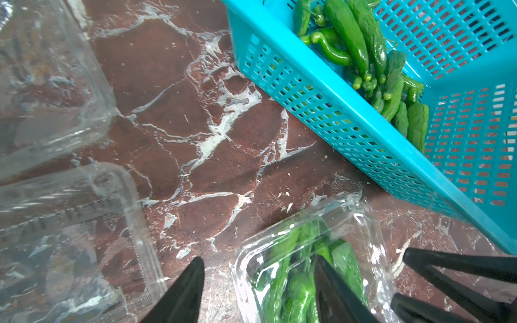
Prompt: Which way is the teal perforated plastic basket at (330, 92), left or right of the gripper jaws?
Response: It's right for the teal perforated plastic basket at (330, 92).

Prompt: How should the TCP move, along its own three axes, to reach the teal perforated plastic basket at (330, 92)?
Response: Measured from the fingertips in gripper coordinates, the teal perforated plastic basket at (330, 92) lies 5.0 centimeters right, 7.1 centimeters up and 6.8 centimeters forward.

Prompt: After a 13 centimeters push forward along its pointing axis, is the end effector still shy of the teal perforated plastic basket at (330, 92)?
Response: no

